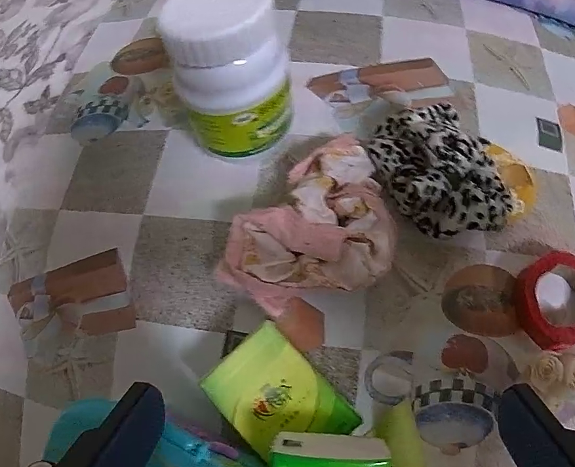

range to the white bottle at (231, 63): 16.0 centimetres.
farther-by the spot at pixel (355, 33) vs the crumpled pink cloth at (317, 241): 7.9 centimetres.
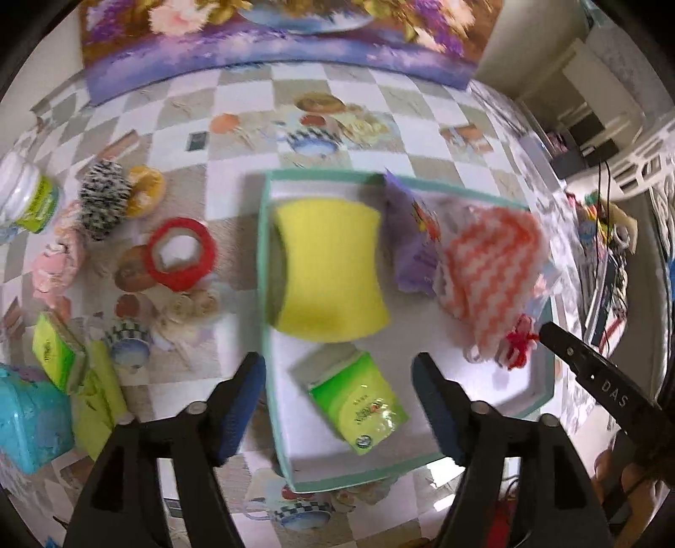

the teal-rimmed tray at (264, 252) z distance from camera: 16.3 centimetres.
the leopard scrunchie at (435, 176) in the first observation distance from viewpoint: 18.7 centimetres.
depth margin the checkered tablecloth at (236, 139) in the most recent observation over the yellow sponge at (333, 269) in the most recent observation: 3.7 centimetres.
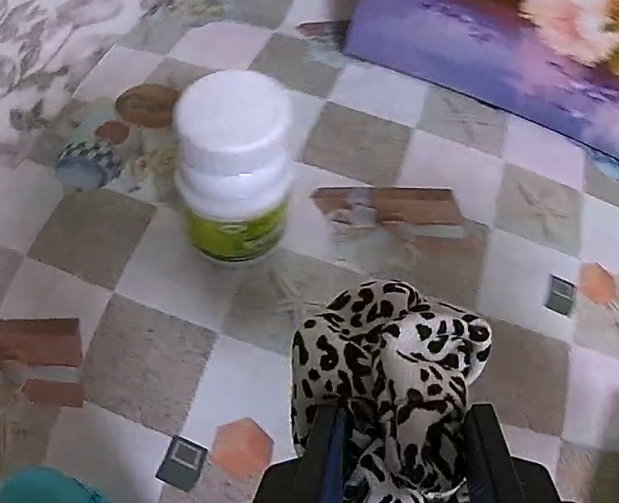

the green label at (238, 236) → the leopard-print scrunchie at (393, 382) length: 15.9 centimetres.
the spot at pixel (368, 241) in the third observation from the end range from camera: 19.3 centimetres.
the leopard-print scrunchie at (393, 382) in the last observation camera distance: 11.1 centimetres.
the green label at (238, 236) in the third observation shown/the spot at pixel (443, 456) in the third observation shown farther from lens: The green label at (238, 236) in the third observation shown.
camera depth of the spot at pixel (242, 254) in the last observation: 27.1 centimetres.
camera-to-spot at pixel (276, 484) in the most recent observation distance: 9.0 centimetres.
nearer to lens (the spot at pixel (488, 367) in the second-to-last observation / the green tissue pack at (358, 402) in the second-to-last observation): The green tissue pack at (358, 402) in the second-to-last observation.
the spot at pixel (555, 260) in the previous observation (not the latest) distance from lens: 27.9 centimetres.
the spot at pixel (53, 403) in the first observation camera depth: 19.5 centimetres.
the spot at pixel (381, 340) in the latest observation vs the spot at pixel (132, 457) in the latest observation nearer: The spot at pixel (381, 340) in the latest observation.
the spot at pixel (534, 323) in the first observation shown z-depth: 17.6 centimetres.
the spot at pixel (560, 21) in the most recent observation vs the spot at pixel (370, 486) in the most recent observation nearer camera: The spot at pixel (370, 486) in the most recent observation.
